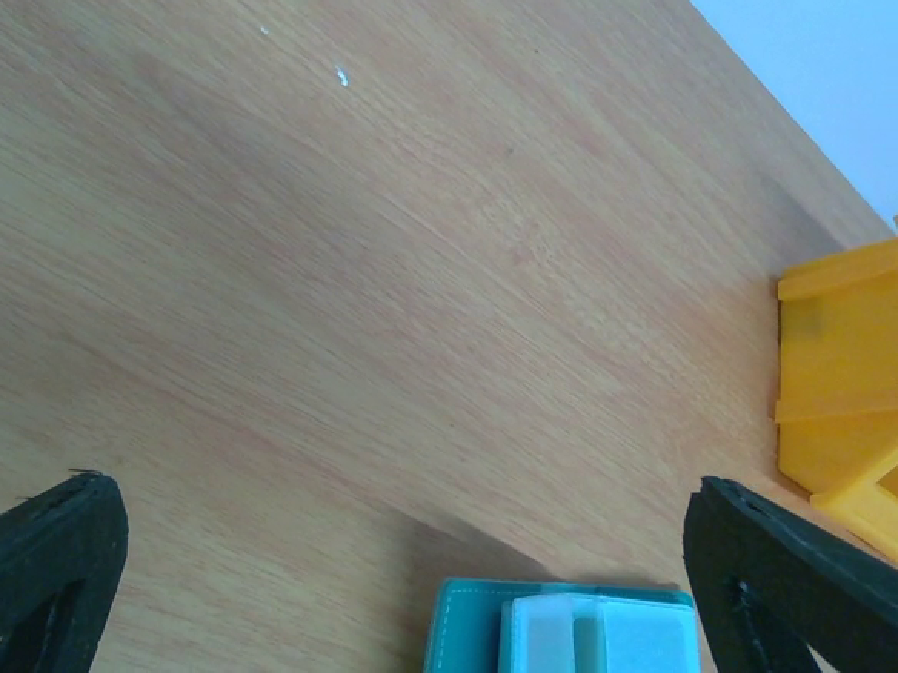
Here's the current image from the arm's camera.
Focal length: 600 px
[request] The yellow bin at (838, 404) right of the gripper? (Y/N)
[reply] Y
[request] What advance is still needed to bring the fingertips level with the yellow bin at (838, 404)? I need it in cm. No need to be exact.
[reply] 20
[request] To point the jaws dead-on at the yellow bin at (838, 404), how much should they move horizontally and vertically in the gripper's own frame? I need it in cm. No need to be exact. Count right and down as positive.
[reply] (23, 12)
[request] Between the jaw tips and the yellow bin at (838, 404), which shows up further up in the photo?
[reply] the yellow bin at (838, 404)
